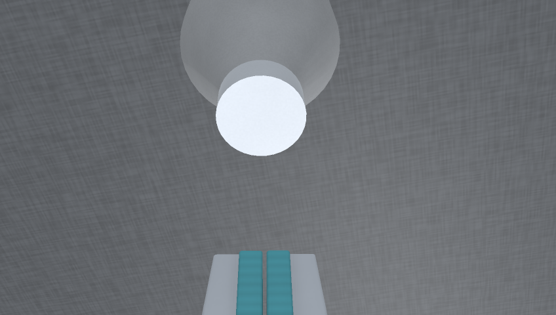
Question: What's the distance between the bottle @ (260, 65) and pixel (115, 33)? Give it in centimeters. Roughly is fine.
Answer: Estimated: 23 centimeters.

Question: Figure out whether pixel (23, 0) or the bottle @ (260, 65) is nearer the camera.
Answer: The bottle @ (260, 65) is in front.

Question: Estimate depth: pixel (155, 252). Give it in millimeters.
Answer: The camera is 484 millimeters from pixel (155, 252).

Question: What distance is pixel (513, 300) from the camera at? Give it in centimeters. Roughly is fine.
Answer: 53 centimeters from the camera.

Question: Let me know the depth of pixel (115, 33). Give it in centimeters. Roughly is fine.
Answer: Around 38 centimeters.

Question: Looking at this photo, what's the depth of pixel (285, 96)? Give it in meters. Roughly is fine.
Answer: 0.18 meters from the camera.

